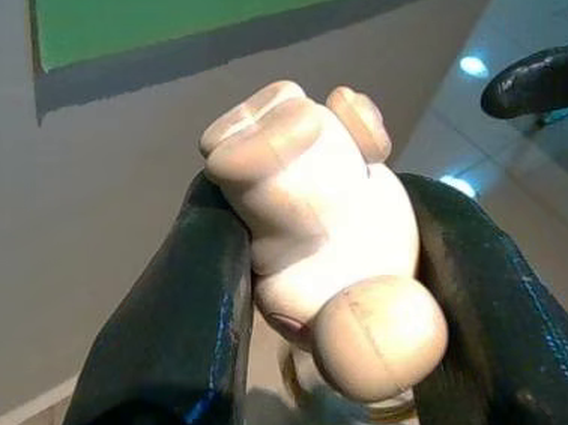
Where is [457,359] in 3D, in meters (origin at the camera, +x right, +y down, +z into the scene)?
(0.019, 0.016, 0.071)

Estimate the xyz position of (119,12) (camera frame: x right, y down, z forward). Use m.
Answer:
(-0.102, -0.123, 0.367)

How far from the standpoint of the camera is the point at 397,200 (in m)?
0.087

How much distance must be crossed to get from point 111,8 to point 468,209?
0.328 meters

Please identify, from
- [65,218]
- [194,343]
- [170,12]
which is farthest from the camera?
[65,218]

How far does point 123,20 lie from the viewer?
37.2 cm

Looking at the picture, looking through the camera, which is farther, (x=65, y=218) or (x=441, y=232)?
(x=65, y=218)

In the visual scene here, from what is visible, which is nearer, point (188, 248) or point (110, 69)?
point (188, 248)

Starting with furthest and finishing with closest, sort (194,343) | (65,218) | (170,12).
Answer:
1. (65,218)
2. (170,12)
3. (194,343)

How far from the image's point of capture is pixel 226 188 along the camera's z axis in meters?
0.081

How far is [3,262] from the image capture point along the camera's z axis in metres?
0.503

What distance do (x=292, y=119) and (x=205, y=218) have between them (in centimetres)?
1.8

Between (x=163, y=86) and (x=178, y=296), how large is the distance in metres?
0.412

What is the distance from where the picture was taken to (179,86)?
1.550 feet

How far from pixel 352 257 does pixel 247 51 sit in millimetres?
442

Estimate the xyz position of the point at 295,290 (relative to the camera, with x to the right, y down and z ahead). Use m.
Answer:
(0.001, 0.010, 0.082)

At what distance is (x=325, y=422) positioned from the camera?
0.923 metres

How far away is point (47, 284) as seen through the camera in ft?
1.882

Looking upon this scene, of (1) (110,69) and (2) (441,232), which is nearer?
(2) (441,232)

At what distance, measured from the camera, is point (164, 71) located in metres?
0.448

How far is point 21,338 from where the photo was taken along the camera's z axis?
2.070 feet

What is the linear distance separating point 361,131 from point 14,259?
1.593 feet

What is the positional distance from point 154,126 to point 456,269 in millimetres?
442
